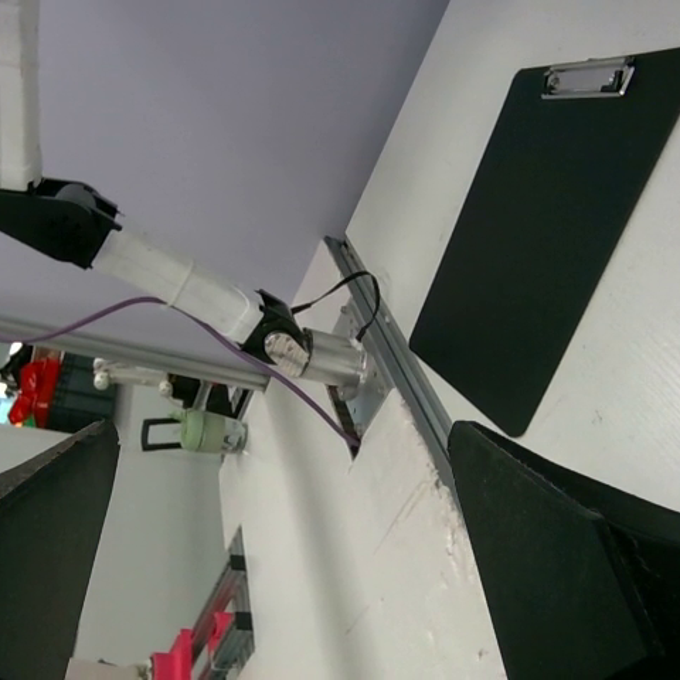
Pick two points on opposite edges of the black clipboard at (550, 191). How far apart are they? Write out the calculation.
Physical size: about 30.4 cm
Endpoints: (456, 389), (614, 59)
Size in pixels = sqrt((614 - 456)^2 + (389 - 59)^2) = 366 px
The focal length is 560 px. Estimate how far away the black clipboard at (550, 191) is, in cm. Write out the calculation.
Distance = focal length * physical size / size in pixels = 560 * 30.4 / 366 = 46.5 cm
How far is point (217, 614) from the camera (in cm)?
98.4
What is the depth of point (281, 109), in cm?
81.4
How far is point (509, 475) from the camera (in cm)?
10.8
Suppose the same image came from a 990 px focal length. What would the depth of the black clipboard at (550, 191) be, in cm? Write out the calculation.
Distance = focal length * physical size / size in pixels = 990 * 30.4 / 366 = 82.2 cm
